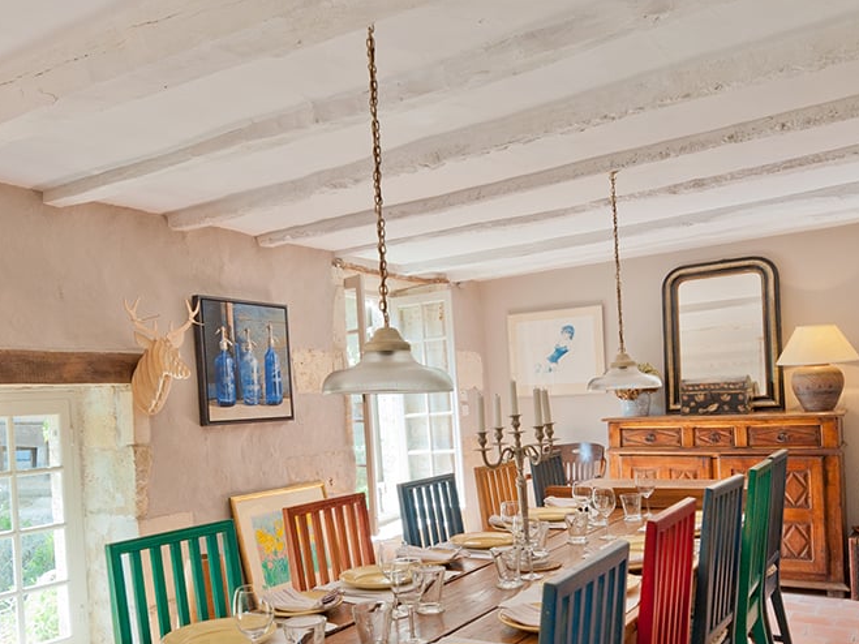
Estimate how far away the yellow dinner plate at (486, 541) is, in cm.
313.9
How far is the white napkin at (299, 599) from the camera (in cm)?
223.6
